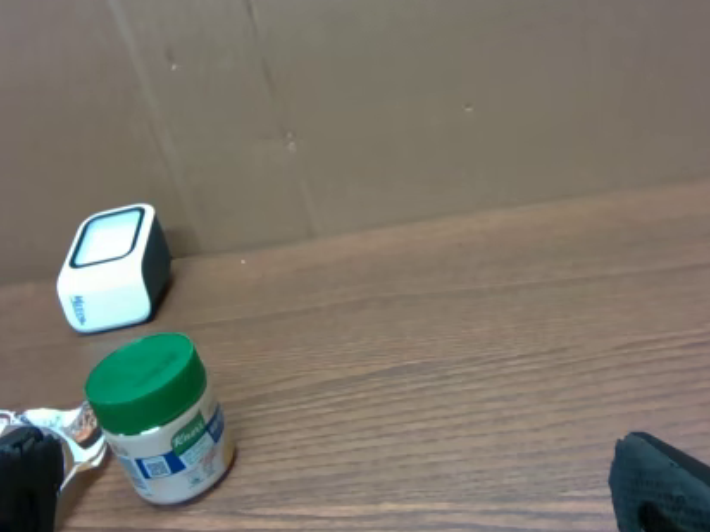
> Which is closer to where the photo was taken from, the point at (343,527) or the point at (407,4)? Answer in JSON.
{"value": "point at (343,527)"}
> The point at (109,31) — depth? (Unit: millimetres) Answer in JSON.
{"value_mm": 574}
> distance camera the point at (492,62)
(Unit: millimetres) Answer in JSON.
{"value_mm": 540}
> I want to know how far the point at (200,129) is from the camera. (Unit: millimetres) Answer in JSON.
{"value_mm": 613}
